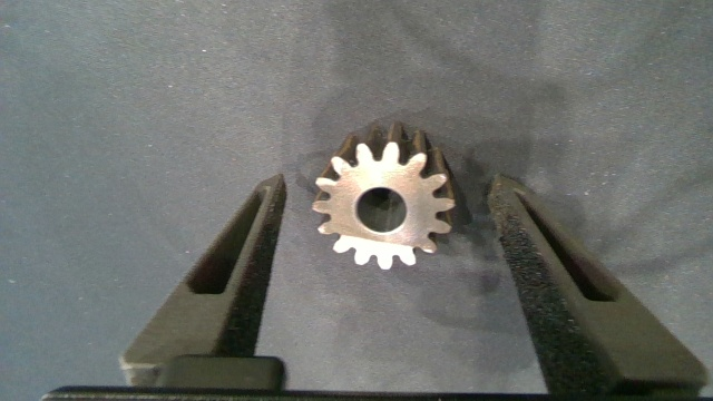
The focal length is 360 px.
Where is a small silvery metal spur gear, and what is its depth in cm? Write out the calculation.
Location: (377, 223)
Edges: (327, 215), (449, 179)
Apparent size = sqrt((449 - 327)^2 + (215 - 179)^2) = 127 px
Physical size ≈ 3.7 cm
Depth = focal length * physical size / apparent size = 360 * 3.7 / 127 = 10.5 cm
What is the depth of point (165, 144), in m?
0.14
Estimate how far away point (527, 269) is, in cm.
9.4
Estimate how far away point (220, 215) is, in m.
0.15
